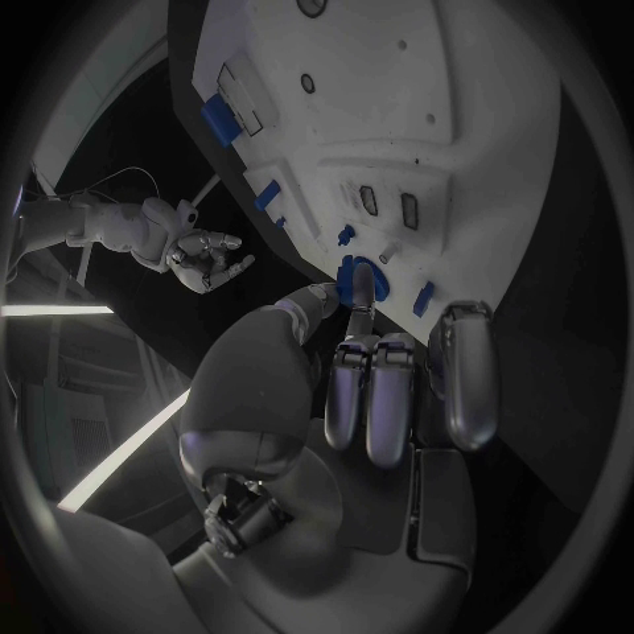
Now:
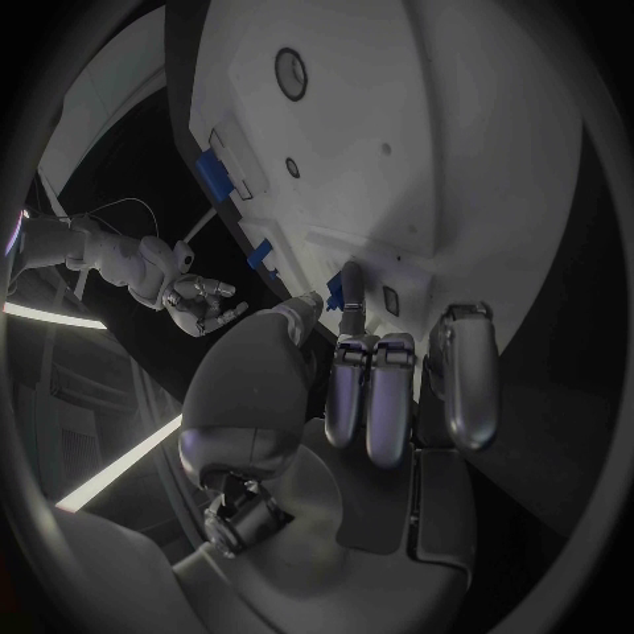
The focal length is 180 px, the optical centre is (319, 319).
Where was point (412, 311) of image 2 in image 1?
[432, 219]
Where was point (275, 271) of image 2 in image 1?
[281, 220]
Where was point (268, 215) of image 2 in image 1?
[277, 155]
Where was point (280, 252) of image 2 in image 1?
[288, 192]
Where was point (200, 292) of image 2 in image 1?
[205, 246]
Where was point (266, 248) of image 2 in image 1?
[272, 192]
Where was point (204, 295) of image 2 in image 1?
[209, 250]
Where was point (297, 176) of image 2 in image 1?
[312, 91]
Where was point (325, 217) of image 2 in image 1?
[340, 129]
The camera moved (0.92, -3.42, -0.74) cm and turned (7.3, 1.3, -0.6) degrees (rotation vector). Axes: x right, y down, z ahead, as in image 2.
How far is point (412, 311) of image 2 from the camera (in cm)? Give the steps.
Same point in image 1: (432, 219)
Lens distortion: too large to triangulate
Depth by eye ≈ 10.9 cm
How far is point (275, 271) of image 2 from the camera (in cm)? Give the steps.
Same point in image 1: (281, 220)
Lens distortion: too large to triangulate
Depth by eye ≈ 30.9 cm
